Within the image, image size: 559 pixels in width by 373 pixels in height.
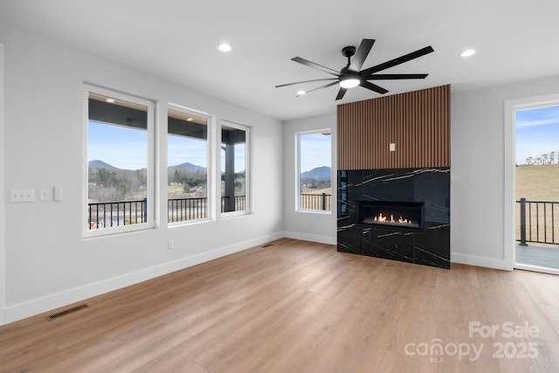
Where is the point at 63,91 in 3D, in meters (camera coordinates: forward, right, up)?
(2.86, -2.33, 1.03)

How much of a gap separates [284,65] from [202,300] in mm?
2993

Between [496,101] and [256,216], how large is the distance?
4539 mm

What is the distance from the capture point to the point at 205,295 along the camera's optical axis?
10.2 feet

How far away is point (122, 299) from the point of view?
3010 millimetres

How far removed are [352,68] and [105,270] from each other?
3.62 meters

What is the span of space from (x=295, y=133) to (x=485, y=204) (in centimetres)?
382

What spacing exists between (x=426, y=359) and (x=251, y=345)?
1.34 meters

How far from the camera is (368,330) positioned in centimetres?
237

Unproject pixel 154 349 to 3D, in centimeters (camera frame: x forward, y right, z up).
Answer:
(210, -99, -130)

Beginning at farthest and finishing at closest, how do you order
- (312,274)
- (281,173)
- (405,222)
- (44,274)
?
(281,173), (405,222), (312,274), (44,274)

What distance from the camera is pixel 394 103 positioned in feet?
14.9

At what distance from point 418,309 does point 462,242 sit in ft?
7.37

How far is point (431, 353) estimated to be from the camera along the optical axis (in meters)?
2.05

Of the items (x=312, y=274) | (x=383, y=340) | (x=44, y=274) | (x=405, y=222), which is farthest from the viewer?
(x=405, y=222)

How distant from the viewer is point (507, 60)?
10.6 ft

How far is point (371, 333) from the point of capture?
7.63ft

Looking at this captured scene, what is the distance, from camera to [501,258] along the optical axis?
4.04 metres

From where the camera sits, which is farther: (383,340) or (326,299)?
(326,299)

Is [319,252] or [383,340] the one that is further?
[319,252]

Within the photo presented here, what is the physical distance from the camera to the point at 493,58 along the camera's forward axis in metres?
3.16

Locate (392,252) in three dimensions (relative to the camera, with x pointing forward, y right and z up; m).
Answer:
(4.57, 1.95, -1.14)
